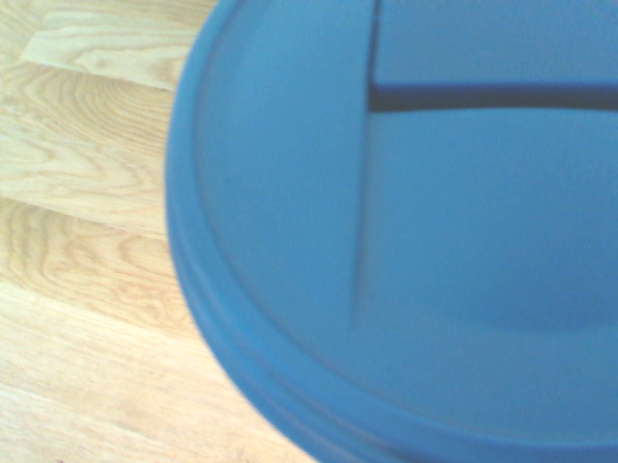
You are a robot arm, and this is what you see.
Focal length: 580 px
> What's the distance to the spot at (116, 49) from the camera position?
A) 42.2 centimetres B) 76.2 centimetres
A) 42.2 centimetres
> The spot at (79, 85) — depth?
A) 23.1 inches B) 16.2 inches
B) 16.2 inches
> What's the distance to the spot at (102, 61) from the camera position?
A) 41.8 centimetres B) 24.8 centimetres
A) 41.8 centimetres
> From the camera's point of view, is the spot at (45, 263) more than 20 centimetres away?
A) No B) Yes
B) Yes
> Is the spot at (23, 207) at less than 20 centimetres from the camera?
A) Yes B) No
B) No
